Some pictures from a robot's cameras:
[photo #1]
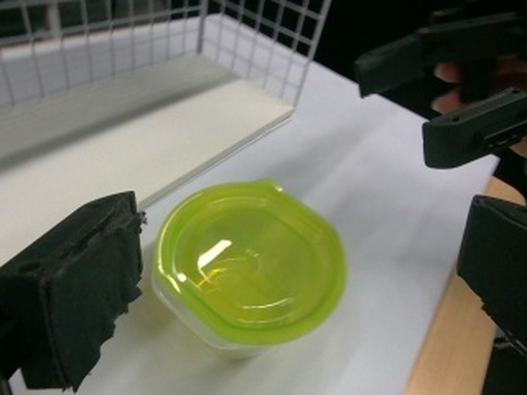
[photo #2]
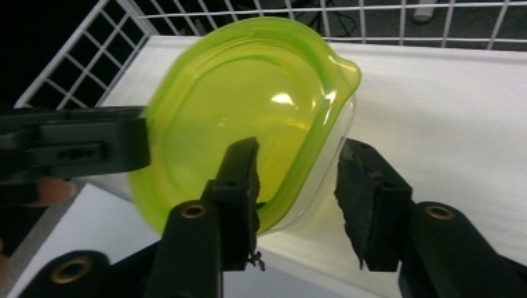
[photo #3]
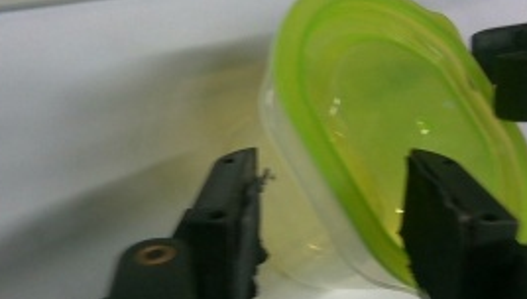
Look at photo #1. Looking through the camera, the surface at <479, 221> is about 3.3 in away.
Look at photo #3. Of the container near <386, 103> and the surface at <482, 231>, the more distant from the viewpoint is the container near <386, 103>.
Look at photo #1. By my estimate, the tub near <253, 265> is 7.9 in from the camera.
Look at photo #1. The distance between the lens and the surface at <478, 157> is 5.9 in.
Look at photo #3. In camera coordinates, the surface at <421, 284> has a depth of 3.3 in.
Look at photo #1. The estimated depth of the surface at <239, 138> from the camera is 13.6 in.
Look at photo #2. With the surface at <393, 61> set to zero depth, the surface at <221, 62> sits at -1.9 in.
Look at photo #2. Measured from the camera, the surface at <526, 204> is 5.4 in away.
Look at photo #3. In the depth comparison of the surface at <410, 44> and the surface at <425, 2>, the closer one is the surface at <410, 44>.
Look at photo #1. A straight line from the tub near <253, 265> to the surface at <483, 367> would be 8.2 in long.
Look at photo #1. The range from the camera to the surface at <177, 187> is 11.7 in.
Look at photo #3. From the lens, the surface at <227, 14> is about 7.6 in away.
